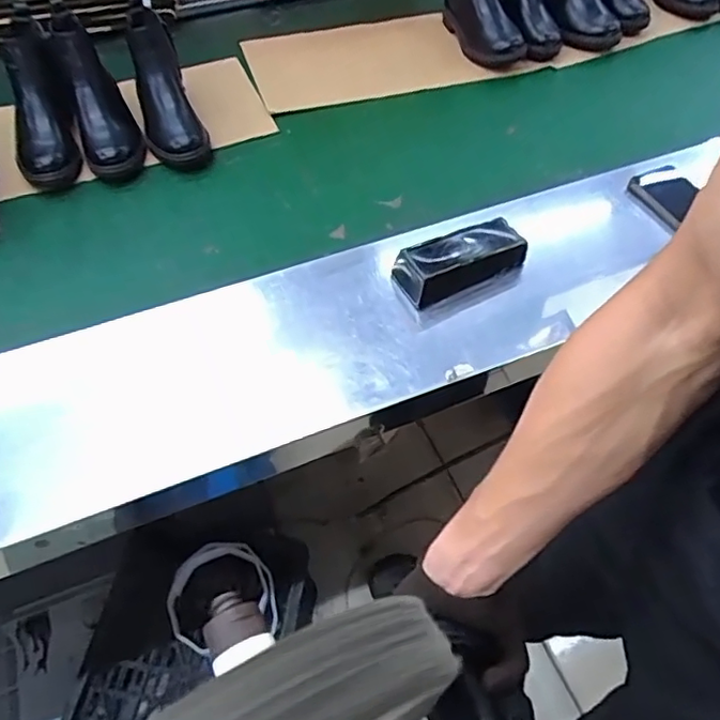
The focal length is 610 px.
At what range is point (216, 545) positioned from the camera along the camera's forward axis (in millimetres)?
1066

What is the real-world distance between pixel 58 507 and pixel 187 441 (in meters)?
0.131

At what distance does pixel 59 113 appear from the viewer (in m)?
0.843

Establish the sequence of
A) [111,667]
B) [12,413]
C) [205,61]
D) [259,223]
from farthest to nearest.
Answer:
[205,61]
[111,667]
[259,223]
[12,413]

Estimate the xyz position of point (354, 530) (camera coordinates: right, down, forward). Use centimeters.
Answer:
(-1.2, 35.7, 130.7)

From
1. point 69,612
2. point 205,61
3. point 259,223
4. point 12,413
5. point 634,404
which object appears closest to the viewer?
point 634,404

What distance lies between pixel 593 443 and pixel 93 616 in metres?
1.152

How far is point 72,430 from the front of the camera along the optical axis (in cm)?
63.2

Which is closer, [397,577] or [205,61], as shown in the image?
[205,61]

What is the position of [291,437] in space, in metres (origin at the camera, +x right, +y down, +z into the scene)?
(-0.070, 0.078, 0.624)

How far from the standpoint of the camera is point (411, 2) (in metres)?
1.223

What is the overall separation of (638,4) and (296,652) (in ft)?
3.860

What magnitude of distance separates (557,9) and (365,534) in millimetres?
1070

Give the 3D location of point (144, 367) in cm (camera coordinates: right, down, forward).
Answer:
(-23.9, 0.8, 67.4)

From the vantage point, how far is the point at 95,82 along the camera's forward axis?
0.844 meters

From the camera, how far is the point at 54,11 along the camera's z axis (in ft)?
3.284

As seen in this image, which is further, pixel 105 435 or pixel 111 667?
pixel 111 667

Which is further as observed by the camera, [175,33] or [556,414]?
[175,33]

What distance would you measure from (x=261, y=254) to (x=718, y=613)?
2.042 ft

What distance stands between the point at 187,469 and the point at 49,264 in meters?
0.370

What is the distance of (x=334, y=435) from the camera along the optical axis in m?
0.644

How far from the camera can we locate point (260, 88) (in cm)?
108.5

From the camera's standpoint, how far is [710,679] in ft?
1.277
